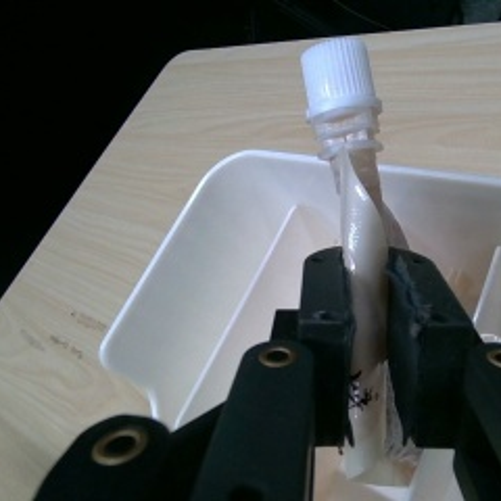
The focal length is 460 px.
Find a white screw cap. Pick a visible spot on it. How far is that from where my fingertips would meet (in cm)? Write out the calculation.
Where the fingertips would meet: pixel (354, 276), depth: about 11.2 cm
White screw cap: pixel (337, 67), depth: about 9.5 cm
Forward = object depth - fingertip depth = 9.5 - 11.2 = -1.7 cm
Right of the fingertips: about -0.5 cm
Down from the fingertips: about -4.5 cm
Total distance = sqrt(forward^2 + right^2 + down^2) = sqrt((-1.7)^2 + (-0.5)^2 + (-4.5)^2) = 4.8 cm
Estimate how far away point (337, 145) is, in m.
0.099
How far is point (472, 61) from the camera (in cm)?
31.8
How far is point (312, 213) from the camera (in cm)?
24.3
